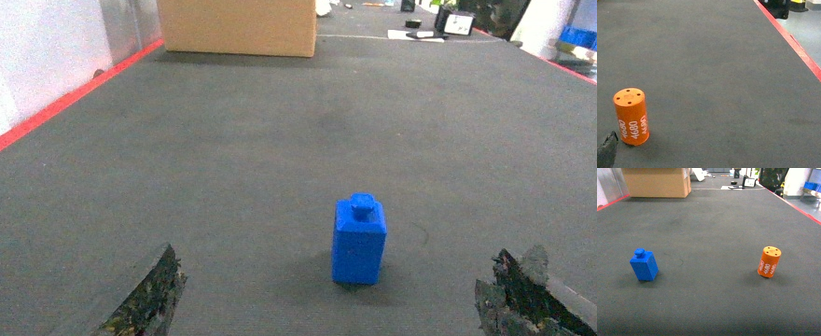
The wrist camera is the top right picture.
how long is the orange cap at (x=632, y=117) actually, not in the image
3.5 inches

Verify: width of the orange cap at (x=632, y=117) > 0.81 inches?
yes

